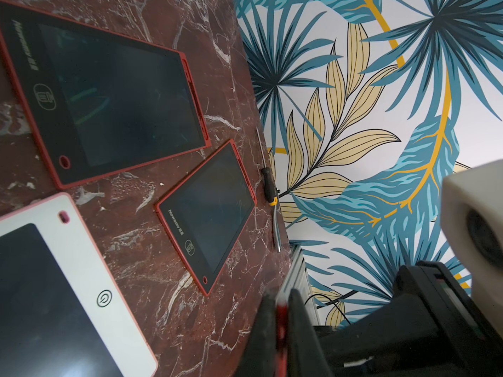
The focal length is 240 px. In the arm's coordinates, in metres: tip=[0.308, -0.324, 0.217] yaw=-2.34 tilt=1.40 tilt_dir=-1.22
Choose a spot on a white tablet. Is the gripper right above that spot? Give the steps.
White tablet: at (37, 315)
Going straight down, the gripper lands at: (280, 298)
Error right in the image ~ 0.017 m (measured in the arm's xy plane; from this camera angle, the point appears left of the landing spot)
Error up in the image ~ 0.003 m
Image right, in the arm's axes = (cos(yaw), sin(yaw)) = (cos(-2.34), sin(-2.34)) = (-0.696, -0.718)
Image up, in the arm's axes = (-sin(yaw), cos(yaw)) = (0.718, -0.696)
Move = error right * image right + error up * image up = 0.017 * (-0.696, -0.718) + 0.003 * (0.718, -0.696) = (-0.010, -0.014) m
New position = tip + move = (0.308, -0.324) + (-0.010, -0.014) = (0.298, -0.338) m
Length of the move = sqrt((-0.010)**2 + (-0.014)**2) = 0.017 m
Lined up (within 0.02 m)? 0.017 < 0.02, so yes
